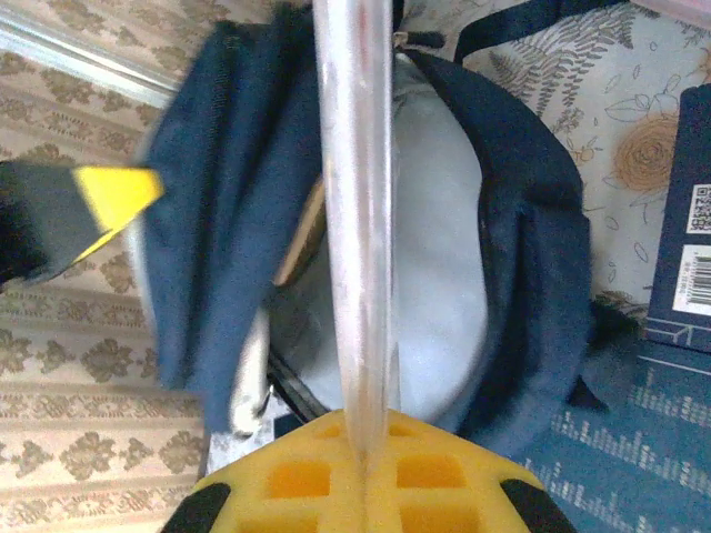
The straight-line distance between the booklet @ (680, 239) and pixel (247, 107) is 22.1cm.
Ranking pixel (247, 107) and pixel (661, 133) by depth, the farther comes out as pixel (661, 133).
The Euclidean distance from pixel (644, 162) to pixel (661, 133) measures 1.7cm.
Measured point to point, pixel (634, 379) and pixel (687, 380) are 2.2cm apart.
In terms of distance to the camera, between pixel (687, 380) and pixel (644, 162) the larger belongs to pixel (644, 162).
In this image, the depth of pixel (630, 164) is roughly 25.1cm.
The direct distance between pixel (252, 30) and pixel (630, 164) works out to 22.1cm.
